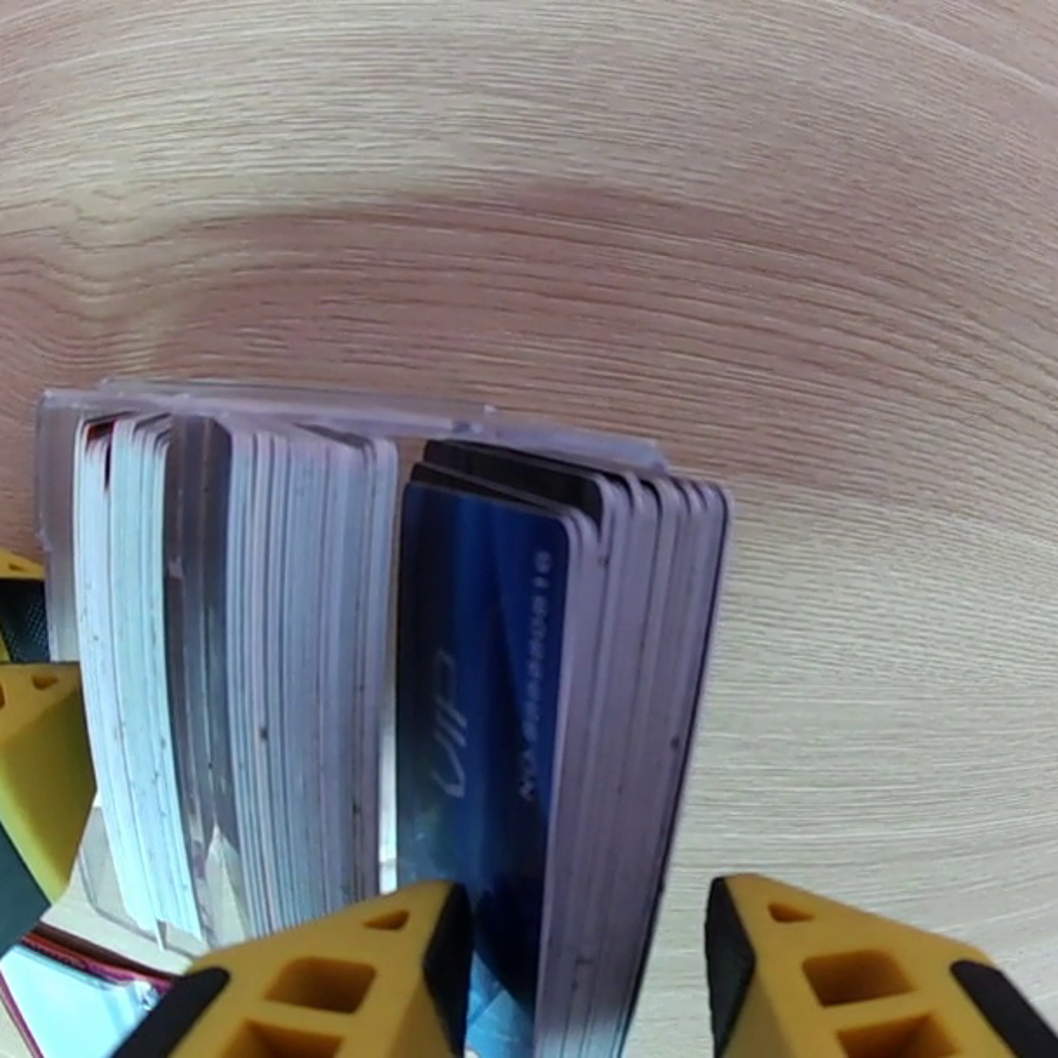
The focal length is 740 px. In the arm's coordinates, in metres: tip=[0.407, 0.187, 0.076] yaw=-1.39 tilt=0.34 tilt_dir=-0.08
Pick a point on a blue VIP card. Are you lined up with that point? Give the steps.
Blue VIP card: at (486, 564)
Where the gripper would land: (597, 910)
Offset right in the picture ≈ -0.013 m
Offset up in the picture ≈ 0.047 m
Picture right, in the arm's axes = (cos(yaw), sin(yaw)) = (cos(-1.39), sin(-1.39)) = (0.180, -0.984)
Picture up, in the arm's axes = (-sin(yaw), cos(yaw)) = (0.984, 0.180)
Move = offset right × picture right + offset up × picture up = -0.013 × (0.180, -0.984) + 0.047 × (0.984, 0.180) = (0.044, 0.021) m
Target = tip + move = (0.407, 0.187) + (0.044, 0.021) = (0.451, 0.208) m
Length of the move = √(0.044² + 0.021²) = 0.049 m
Lined up (within 0.02 m)? 0.049 ≥ 0.02, so no
